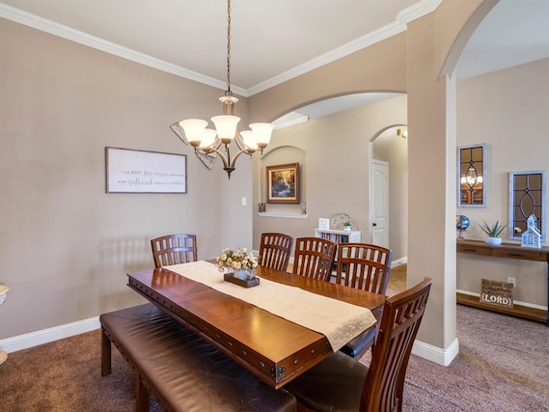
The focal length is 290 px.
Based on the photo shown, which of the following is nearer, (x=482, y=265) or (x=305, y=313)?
(x=305, y=313)

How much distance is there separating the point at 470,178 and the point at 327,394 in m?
3.58

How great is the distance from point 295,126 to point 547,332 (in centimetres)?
477

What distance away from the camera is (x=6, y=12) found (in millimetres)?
2422

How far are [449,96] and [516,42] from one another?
138cm

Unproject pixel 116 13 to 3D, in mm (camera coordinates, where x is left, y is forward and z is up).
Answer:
(1327, 2440, 1621)

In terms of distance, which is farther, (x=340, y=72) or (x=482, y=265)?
(x=482, y=265)

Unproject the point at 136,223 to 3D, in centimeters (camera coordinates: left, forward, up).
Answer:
(150, 316, -19)

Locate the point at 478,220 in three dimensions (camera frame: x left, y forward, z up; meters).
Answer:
(-2.65, 3.69, -0.19)

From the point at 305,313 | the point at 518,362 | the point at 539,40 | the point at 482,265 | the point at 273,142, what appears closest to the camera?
the point at 305,313

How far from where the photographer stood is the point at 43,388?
2033 mm

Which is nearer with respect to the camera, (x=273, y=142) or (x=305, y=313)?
(x=305, y=313)

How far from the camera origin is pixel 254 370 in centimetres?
114

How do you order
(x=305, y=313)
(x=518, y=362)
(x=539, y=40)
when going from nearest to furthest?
(x=305, y=313) < (x=518, y=362) < (x=539, y=40)

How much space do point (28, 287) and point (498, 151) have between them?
17.0 feet

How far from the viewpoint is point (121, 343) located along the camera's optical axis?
1.75 m

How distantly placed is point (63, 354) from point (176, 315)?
5.14 ft

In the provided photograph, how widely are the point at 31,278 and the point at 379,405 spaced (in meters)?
2.93

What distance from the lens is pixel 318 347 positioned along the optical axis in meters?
1.23

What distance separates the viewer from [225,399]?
1250mm

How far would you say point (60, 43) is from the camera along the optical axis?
8.85 feet

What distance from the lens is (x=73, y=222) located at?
278 cm

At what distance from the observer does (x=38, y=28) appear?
102 inches
